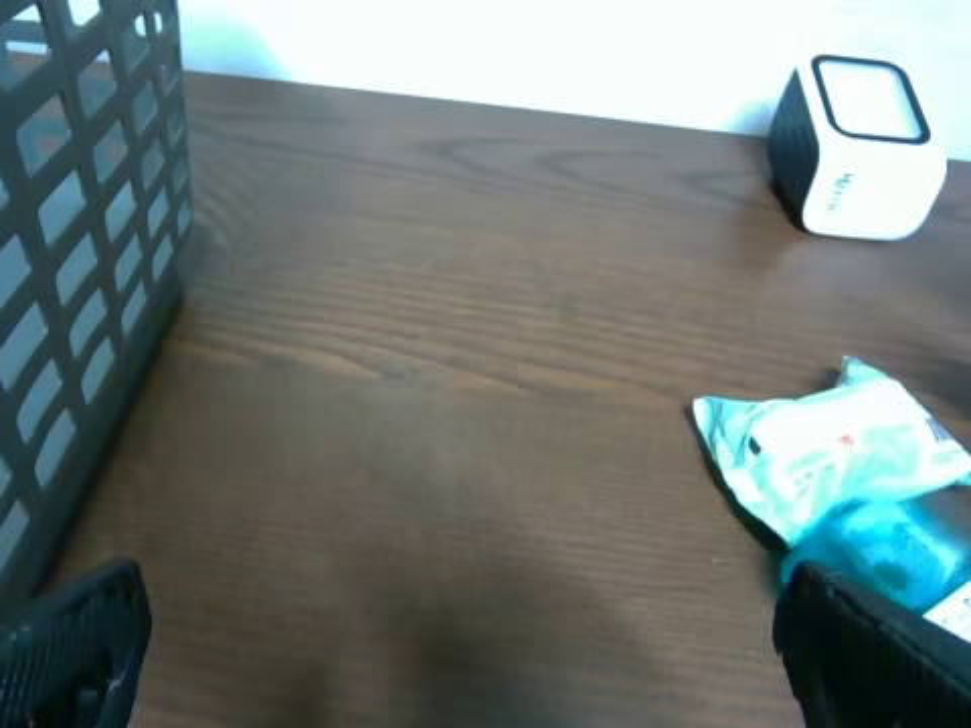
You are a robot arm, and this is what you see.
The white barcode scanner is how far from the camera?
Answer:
41.7 centimeters.
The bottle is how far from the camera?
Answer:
23.5 centimeters.
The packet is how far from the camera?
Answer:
27.4 centimeters.
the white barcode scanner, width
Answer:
11.5 centimeters.
